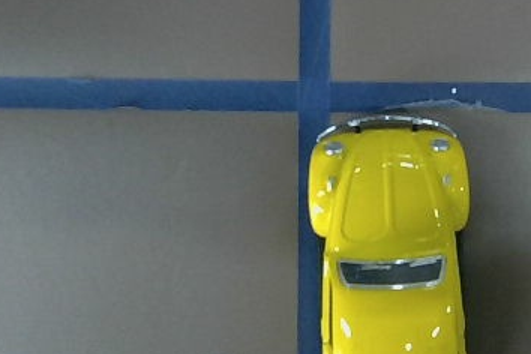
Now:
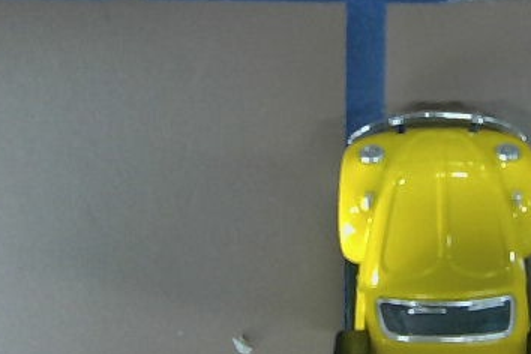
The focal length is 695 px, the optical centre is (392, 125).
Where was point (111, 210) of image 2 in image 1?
[111, 276]
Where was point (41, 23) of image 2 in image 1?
[57, 129]
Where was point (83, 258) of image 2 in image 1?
[88, 315]
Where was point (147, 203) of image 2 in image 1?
[140, 270]
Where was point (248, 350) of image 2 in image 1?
out of view
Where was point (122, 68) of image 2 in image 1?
[121, 163]
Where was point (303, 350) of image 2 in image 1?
out of view
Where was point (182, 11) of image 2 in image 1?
[170, 119]
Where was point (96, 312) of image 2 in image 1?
out of view
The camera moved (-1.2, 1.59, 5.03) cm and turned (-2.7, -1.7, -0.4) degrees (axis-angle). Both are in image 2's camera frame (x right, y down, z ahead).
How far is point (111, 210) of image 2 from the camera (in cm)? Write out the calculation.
In image 1: (111, 276)
Lens distortion: small
Without the rotation = (111, 276) rotated by (2.7, 1.7, 0.4) degrees = (136, 239)
Parallax in y = 239 − 210 = 29 px
Pixels from centre = 239 − 125 = 114 px
Depth = (focal length × move down − pixels from centre × move ahead) / parallax = (695 × 1.59 − 114 × 5.03) / 29 = (1105.05 − 573.42) / 29 = 531.63 / 29 = 18.3 cm
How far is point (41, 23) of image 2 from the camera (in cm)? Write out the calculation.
In image 1: (57, 129)
Lens distortion: small
Without the rotation = (57, 129) rotated by (2.7, 1.7, 0.4) degrees = (82, 94)
Parallax in y = 94 − 23 = 71 px
Pixels from centre = 94 − 125 = -31 px
Depth = (focal length × move down − pixels from centre × move ahead) / parallax = (695 × 1.59 − (-31) × 5.03) / 71 = (1105.05 − (-155.93)) / 71 = 1260.98 / 71 = 17.8 cm
